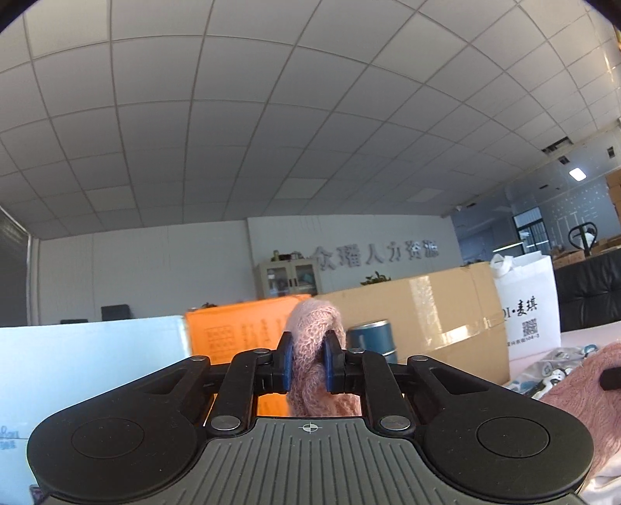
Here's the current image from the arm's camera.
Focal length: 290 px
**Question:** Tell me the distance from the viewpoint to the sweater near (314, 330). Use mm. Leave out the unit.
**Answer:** 122

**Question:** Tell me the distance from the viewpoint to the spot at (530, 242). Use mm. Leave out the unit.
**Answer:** 5114

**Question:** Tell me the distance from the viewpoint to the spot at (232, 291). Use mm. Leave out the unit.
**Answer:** 3933

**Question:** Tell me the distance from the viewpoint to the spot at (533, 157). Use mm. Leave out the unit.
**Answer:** 3445

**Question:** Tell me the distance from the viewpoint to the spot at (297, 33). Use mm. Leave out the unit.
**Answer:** 1410

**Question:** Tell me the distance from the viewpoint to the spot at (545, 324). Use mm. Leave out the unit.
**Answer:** 568

